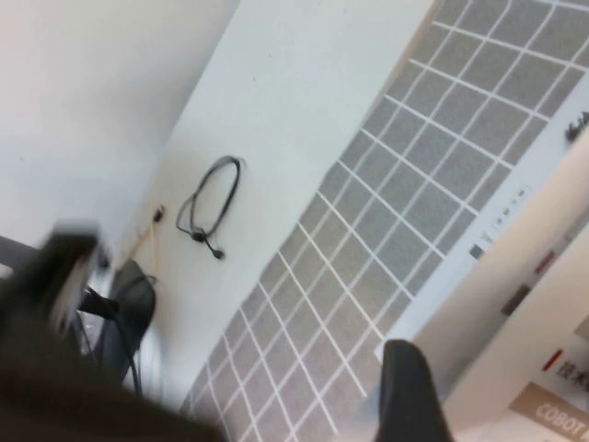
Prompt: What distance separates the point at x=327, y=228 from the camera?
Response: 55.2 cm

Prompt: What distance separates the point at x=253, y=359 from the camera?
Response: 57.3 cm

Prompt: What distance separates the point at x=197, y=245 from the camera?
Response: 81.9 cm

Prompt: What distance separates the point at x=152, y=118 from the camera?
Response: 136.4 cm

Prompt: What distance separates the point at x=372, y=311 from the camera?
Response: 45.5 cm

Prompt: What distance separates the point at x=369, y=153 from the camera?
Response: 54.5 cm

